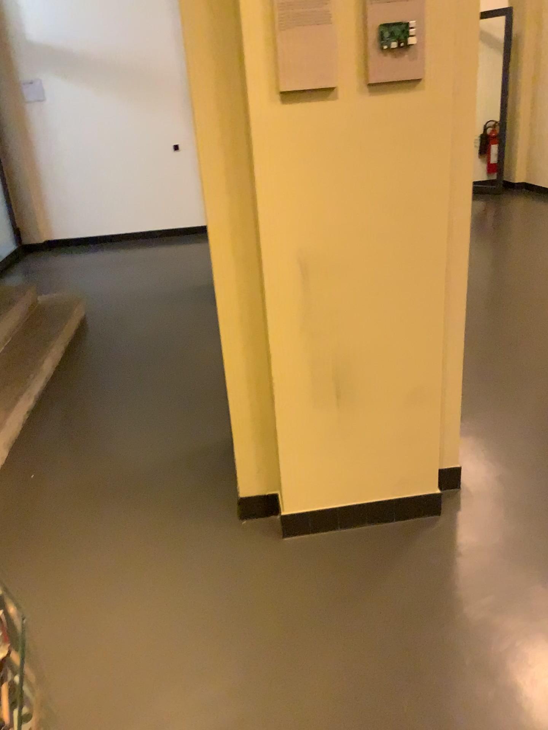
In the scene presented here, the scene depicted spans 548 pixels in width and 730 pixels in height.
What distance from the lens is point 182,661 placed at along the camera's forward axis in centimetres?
165

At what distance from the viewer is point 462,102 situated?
5.94ft

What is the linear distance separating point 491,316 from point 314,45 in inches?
112

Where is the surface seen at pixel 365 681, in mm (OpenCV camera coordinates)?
(237, 831, 1556)

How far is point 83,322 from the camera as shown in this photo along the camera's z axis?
14.2 ft

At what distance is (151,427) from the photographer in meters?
2.92

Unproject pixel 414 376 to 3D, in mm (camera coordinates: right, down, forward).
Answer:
(455, 63, 1962)

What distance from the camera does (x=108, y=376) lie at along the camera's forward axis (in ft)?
11.5

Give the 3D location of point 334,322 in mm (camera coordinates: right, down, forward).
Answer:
(184, -104, 1824)

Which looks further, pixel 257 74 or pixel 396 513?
pixel 396 513

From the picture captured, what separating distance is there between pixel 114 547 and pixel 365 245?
52.5 inches

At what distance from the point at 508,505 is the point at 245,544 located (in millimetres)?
942

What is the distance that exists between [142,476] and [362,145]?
1.60m

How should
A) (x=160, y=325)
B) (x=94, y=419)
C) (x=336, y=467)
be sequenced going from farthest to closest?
(x=160, y=325) → (x=94, y=419) → (x=336, y=467)

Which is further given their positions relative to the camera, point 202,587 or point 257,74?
point 202,587

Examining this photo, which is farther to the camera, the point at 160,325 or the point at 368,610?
the point at 160,325

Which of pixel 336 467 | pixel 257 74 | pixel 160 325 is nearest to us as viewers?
pixel 257 74

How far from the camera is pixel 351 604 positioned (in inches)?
70.6

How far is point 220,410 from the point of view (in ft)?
9.95

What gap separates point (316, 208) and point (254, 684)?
1277 millimetres

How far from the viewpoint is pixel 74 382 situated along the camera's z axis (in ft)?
11.4

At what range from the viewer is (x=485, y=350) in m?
3.54

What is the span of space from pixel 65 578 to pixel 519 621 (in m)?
1.40
